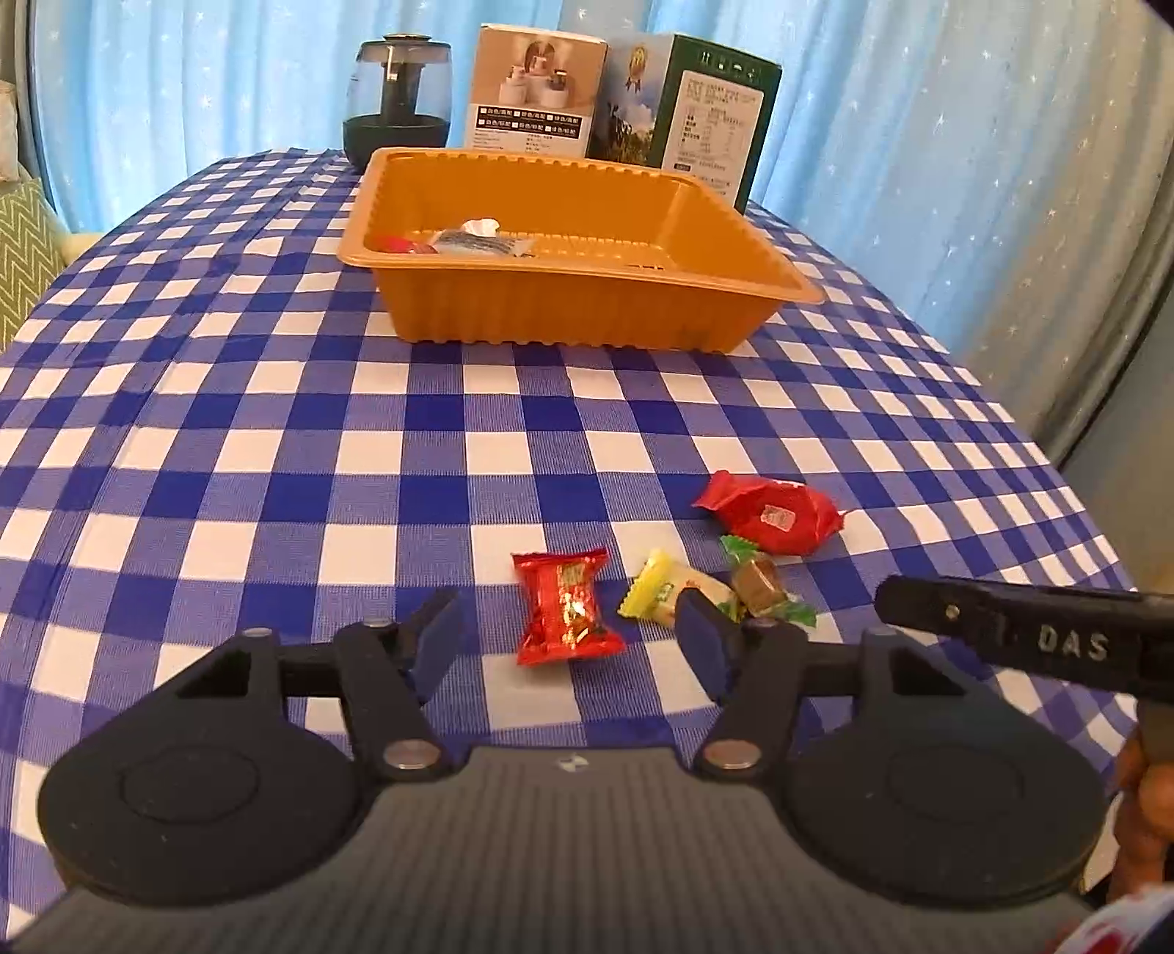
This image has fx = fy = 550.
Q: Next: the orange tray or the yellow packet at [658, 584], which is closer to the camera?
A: The yellow packet.
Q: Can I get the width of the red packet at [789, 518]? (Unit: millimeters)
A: About 28 mm.
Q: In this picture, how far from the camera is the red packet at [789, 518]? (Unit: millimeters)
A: About 209 mm.
